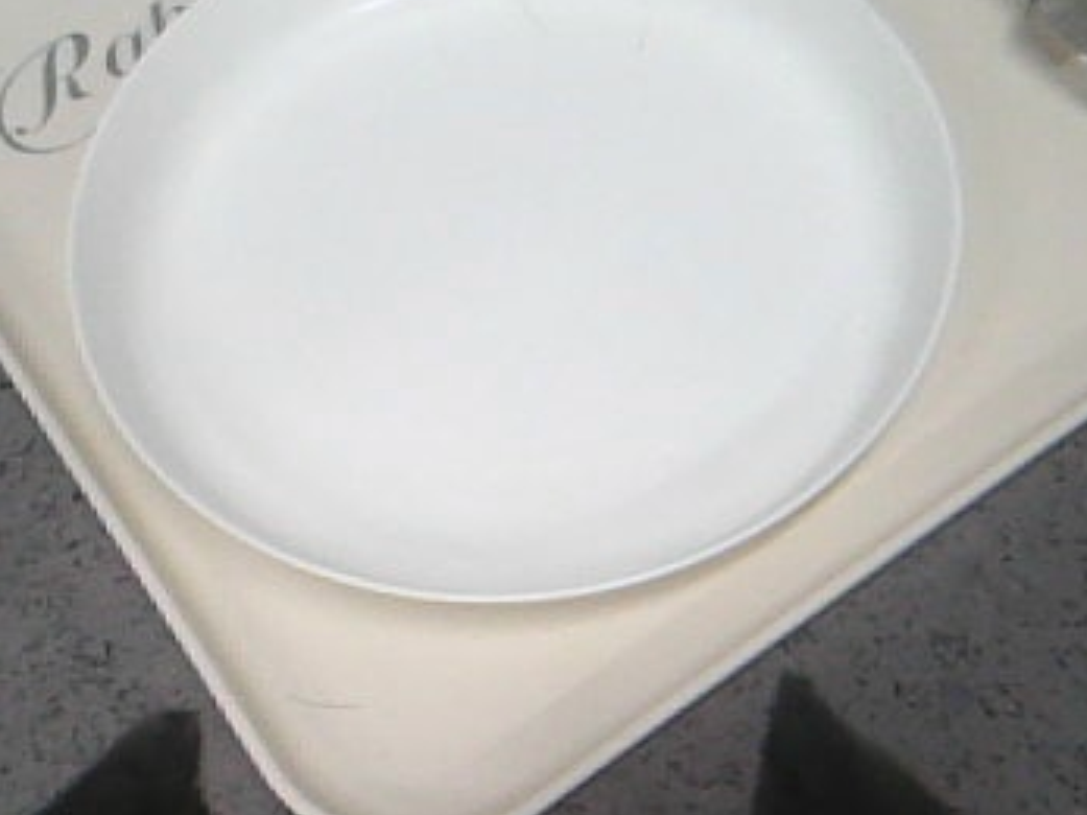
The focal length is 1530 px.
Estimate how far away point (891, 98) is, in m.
0.331
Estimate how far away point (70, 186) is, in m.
0.358
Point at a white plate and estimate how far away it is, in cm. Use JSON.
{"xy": [515, 227], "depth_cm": 33.9}
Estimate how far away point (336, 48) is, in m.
0.367
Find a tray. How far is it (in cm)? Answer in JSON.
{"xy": [418, 728], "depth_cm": 28.7}
